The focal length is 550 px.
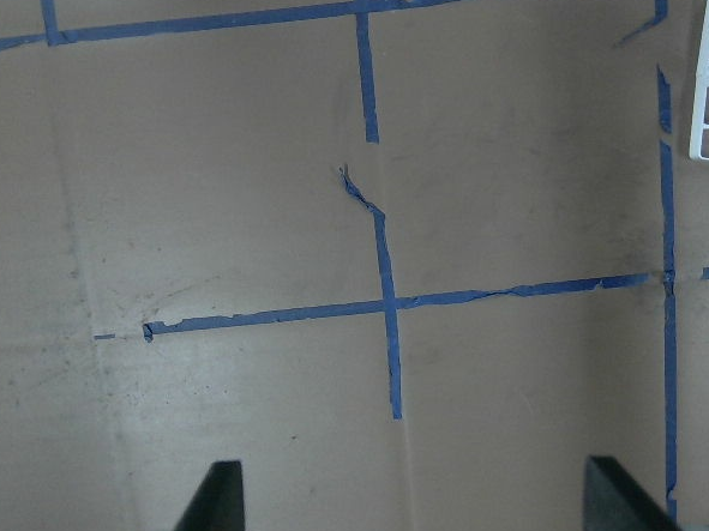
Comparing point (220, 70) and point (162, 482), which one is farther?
point (162, 482)

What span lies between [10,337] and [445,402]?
0.37 m

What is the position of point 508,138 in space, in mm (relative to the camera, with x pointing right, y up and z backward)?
(124, 103, -445)

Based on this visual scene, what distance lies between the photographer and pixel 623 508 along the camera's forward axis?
0.12m

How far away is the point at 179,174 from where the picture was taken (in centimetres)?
45.2

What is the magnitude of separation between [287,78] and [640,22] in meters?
0.28

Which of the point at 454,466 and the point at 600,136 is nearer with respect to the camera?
the point at 600,136

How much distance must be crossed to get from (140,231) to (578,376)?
0.39 meters

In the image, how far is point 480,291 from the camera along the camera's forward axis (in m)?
0.46

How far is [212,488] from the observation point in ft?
0.43

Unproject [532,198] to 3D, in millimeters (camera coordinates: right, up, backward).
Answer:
(146, 55, -451)

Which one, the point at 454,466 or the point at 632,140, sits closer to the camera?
the point at 632,140

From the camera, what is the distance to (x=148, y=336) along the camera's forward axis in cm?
47.1

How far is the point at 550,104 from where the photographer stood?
17.34 inches

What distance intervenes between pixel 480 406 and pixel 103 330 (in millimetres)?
326

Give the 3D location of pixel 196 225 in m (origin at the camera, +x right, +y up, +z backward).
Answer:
(-0.129, 0.032, -0.458)

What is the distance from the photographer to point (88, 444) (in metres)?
0.48

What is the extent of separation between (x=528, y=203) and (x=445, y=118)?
0.10 meters

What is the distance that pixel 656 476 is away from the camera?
1.589 feet

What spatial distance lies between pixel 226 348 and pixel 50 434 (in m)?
0.17

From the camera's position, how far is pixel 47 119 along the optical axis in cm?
44.7
